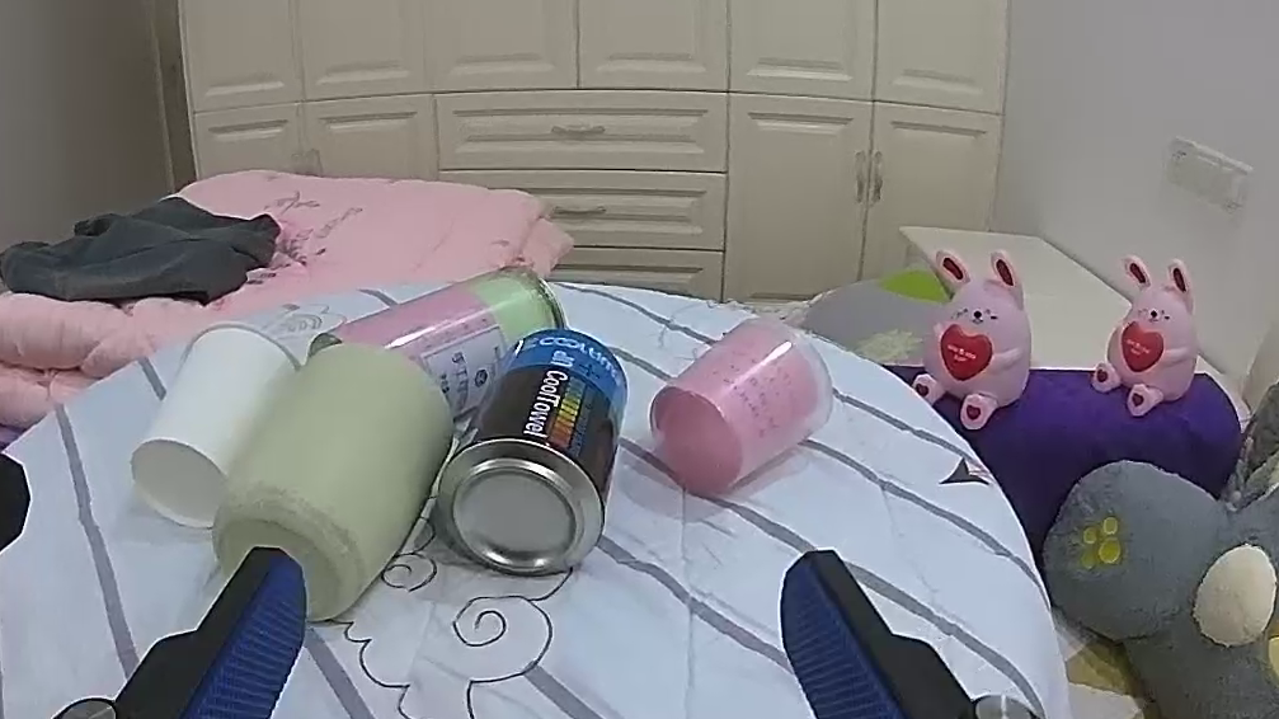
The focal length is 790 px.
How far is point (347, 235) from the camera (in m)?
1.326
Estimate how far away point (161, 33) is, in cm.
336.1
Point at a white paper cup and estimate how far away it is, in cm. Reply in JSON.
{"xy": [233, 375], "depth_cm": 35.2}
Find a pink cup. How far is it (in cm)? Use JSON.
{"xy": [755, 391], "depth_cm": 34.0}
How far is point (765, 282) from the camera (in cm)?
213.3
